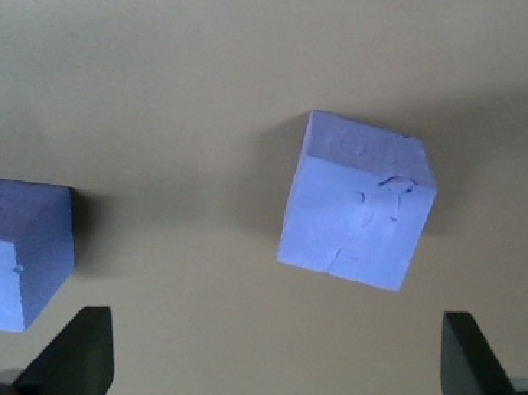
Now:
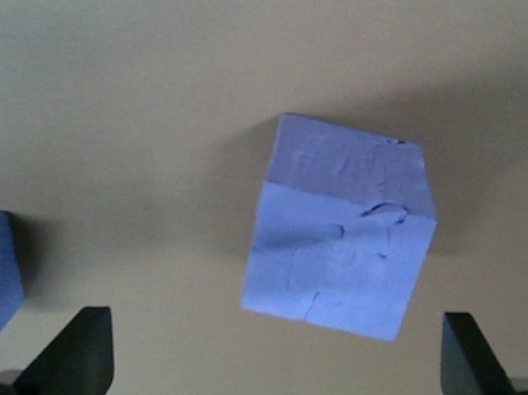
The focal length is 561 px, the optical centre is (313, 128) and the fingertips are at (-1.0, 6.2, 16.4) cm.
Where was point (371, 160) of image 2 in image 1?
[384, 147]
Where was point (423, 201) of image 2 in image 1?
[425, 177]
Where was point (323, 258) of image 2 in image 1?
[346, 219]
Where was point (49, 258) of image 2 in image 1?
[101, 230]
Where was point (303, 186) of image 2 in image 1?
[334, 160]
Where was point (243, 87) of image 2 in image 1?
[281, 87]
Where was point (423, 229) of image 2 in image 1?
[426, 197]
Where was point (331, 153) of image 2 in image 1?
[353, 140]
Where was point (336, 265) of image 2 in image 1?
[357, 226]
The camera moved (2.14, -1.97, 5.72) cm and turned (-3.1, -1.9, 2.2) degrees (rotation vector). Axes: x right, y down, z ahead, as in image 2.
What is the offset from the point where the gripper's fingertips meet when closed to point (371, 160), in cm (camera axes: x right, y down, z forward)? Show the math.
In image 1: (384, 147)
Lens distortion: small
Corrected for the turn = (384, 147) rotated by (3.1, 1.9, -2.2) degrees = (403, 114)
Shift in y = 114 - 160 = -46 px
Pixels from centre = 114 - 128 = -14 px
Depth = (focal length * move down - pixels from centre * move ahead) / shift = (561 * (-1.97) - (-14) * 5.72) / (-46) = (-1105.17 - (-80.08)) / (-46) = -1025.09 / (-46) = 22.3 cm
Right of the camera = (x - centre x) * depth / focal length = (371 - 313) * 22.3 / 561 = 2.3 cm
Down from the camera = (y - centre y) * depth / focal length = (160 - 128) * 22.3 / 561 = 1.3 cm
Offset = (right, down, depth) - fingertips = (2.3, 1.3, 22.3) - (-1.0, 6.2, 16.4) = (3.3, -4.9, 5.9) cm
Between the fingers? no
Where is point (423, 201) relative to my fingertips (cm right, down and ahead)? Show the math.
In image 1: (425, 177)
Lens distortion: small
Corrected for the turn = (425, 177) rotated by (3.1, 1.9, -2.2) degrees = (445, 142)
Shift in y = 142 - 201 = -59 px
Pixels from centre = 142 - 128 = 14 px
Depth = (focal length * move down - pixels from centre * move ahead) / shift = (561 * (-1.97) - 14 * 5.72) / (-59) = (-1105.17 - 80.08) / (-59) = -1185.25 / (-59) = 20.1 cm
Right of the camera = (x - centre x) * depth / focal length = (423 - 313) * 20.1 / 561 = 3.9 cm
Down from the camera = (y - centre y) * depth / focal length = (201 - 128) * 20.1 / 561 = 2.6 cm
Offset = (right, down, depth) - fingertips = (3.9, 2.6, 20.1) - (-1.0, 6.2, 16.4) = (4.9, -3.6, 3.7) cm
Between the fingers? no
